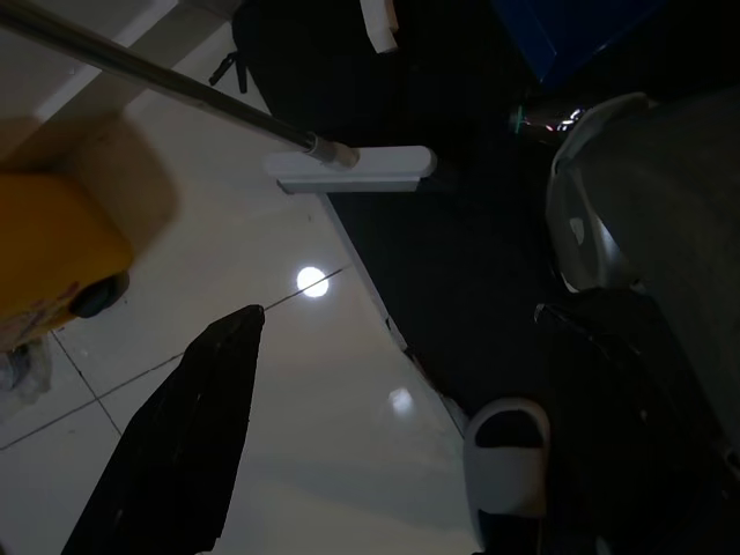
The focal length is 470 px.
**Question:** Along the viewing direction, how far away is pixel [165, 458]?
**Answer:** about 6.7 cm

**Question:** Of the two, pixel [58, 325] and the slipper at [509, 468], which one is farther back?
**Answer:** pixel [58, 325]

**Question:** At what distance from the camera does pixel [253, 45] appear?
**Answer:** about 59.7 cm

**Question:** quick check: pixel [444, 534] or pixel [568, 379] closer to cam?
**Answer:** pixel [568, 379]

**Question:** Depth of pixel [515, 213] from the viewer?
**Answer:** about 56.8 cm

